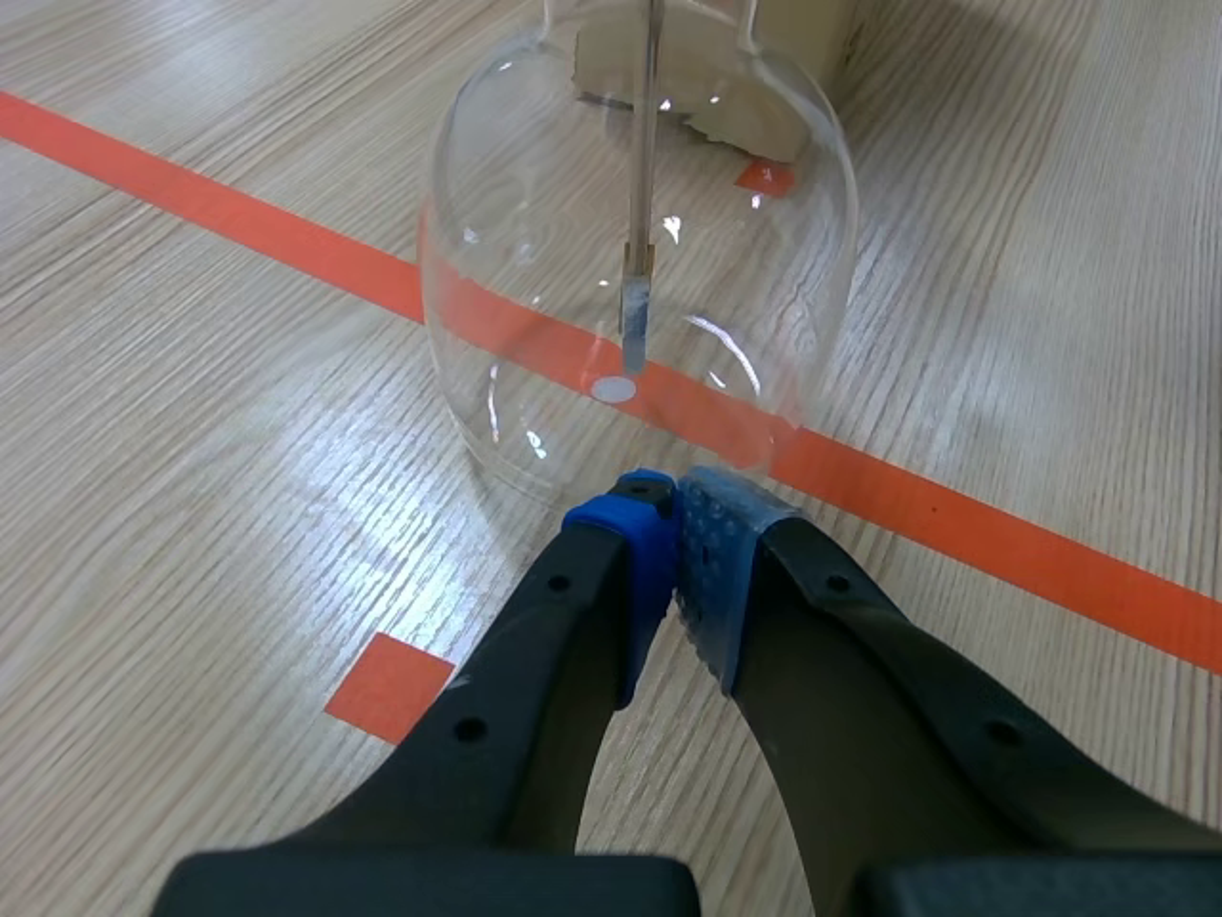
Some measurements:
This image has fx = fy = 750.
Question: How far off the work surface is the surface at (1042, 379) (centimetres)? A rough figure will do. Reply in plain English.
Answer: It's 0 cm up.

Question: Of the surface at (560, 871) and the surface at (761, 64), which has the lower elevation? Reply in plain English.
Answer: The surface at (761, 64) is lower.

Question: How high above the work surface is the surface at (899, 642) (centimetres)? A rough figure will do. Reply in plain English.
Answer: Its height is 7 cm.

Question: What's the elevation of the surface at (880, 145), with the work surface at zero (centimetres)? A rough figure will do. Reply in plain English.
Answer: Its height is 0 cm.

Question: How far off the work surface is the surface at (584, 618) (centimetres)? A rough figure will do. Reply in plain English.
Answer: It's 7 cm up.

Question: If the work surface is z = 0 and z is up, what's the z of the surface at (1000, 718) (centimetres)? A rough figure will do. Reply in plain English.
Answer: It's 8 cm up.

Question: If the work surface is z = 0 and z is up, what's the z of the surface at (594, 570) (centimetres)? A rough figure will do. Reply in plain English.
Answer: Its height is 6 cm.

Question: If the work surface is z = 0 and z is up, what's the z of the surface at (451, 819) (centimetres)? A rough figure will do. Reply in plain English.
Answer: It's 8 cm up.

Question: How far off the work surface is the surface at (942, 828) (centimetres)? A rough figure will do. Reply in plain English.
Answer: Its height is 8 cm.

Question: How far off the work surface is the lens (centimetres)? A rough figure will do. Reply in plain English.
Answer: The camera is at 16 cm.

